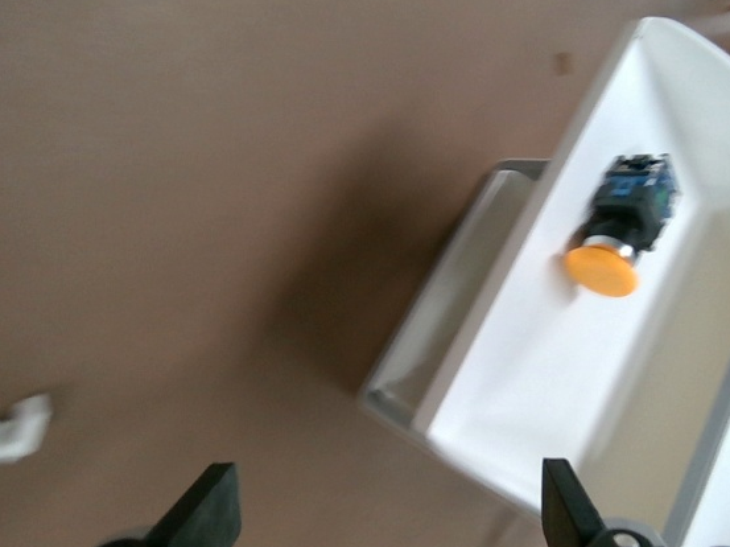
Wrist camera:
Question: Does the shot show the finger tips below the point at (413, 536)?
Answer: No.

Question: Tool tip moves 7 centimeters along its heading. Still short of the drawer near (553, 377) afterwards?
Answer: yes

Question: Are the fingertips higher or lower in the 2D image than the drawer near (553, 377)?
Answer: The fingertips are lower in the 2D image.

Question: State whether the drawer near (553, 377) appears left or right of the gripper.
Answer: My answer: right.

